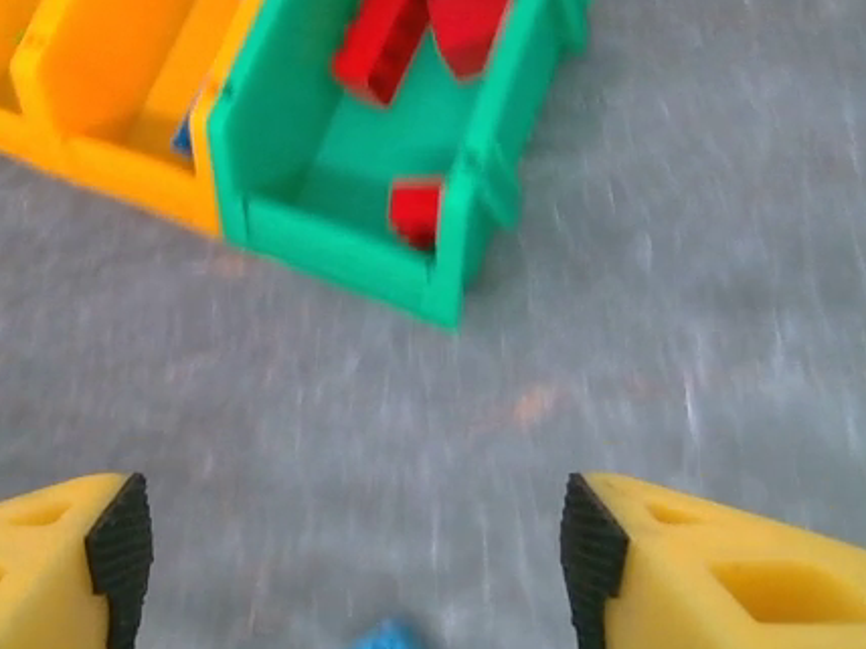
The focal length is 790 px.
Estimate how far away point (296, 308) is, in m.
0.383
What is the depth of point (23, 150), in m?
0.439
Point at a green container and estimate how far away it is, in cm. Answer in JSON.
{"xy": [310, 158], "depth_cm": 39.6}
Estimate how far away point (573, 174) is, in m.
0.350
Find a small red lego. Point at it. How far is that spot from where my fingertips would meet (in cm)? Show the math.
Where the fingertips would meet: pixel (355, 509), depth: about 9.3 cm
Small red lego: pixel (381, 41), depth: about 36.8 cm
Forward = object depth - fingertip depth = 36.8 - 9.3 = 27.5 cm
Right of the fingertips: about 1.3 cm
Down from the fingertips: about -11.4 cm
Total distance = sqrt(forward^2 + right^2 + down^2) = sqrt(27.5^2 + 1.3^2 + (-11.4)^2) = 29.8 cm
